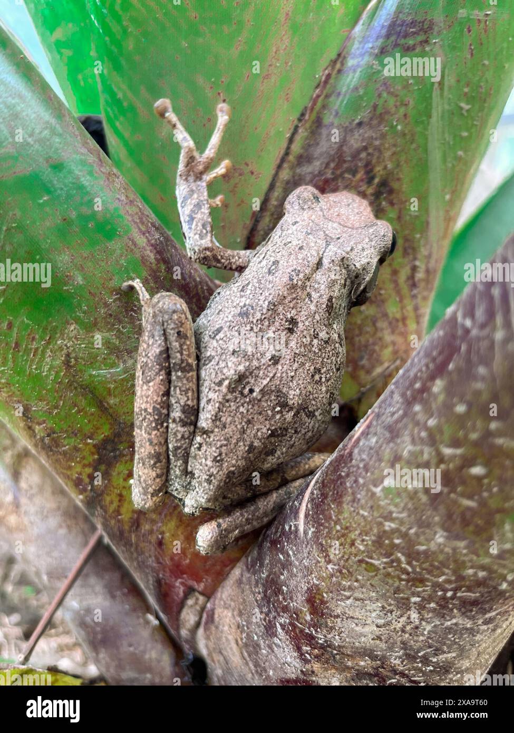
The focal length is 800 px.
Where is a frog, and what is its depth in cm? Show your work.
Location: (247, 351)
Endpoints: (200, 550), (294, 191)
Span in the image = sqrt((294 - 200)**2 + (550 - 191)**2) = 371 px
Real span ~ 5.4 cm
Depth = focal length * real span / span in the image = 800 * 5.4 / 371 = 11.6 cm
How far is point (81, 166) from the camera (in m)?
0.113
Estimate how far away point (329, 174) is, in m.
0.135
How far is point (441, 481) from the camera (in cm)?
8.4
